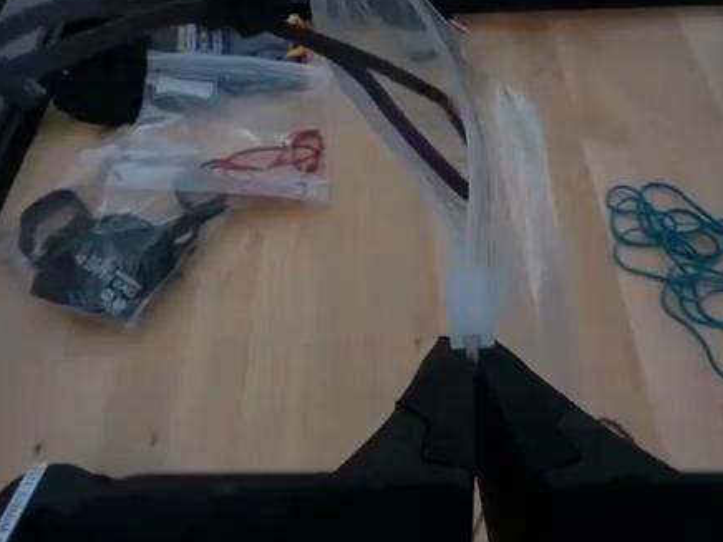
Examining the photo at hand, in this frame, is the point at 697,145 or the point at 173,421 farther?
the point at 697,145

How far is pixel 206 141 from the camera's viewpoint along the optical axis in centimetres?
45.1

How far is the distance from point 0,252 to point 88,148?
109 millimetres

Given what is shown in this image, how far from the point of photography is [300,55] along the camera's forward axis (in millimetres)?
485

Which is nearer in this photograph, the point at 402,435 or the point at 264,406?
the point at 402,435

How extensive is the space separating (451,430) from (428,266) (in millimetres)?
322

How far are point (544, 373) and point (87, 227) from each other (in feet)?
1.085

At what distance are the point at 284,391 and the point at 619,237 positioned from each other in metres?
0.261

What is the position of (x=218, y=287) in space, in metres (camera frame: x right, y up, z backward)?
(-0.101, -0.012, -0.397)

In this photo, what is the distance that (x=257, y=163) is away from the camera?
43.4cm

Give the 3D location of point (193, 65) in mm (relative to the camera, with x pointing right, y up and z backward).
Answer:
(-145, 179, -482)

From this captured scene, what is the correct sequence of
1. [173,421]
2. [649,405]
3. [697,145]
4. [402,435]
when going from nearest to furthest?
1. [402,435]
2. [649,405]
3. [173,421]
4. [697,145]

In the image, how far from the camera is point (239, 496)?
0.036 meters

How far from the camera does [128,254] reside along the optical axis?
377 mm

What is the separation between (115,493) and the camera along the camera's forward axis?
0.122 feet

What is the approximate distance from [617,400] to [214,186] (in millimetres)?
323

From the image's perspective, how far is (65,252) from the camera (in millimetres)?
387

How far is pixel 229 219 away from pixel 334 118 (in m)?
0.129

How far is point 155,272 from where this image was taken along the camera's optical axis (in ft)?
1.245

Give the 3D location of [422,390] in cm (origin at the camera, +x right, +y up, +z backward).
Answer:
(0.9, -1.7, -7.8)

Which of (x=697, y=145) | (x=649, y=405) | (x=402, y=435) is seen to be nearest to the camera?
(x=402, y=435)

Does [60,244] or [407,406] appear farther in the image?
[60,244]

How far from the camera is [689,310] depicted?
0.344m
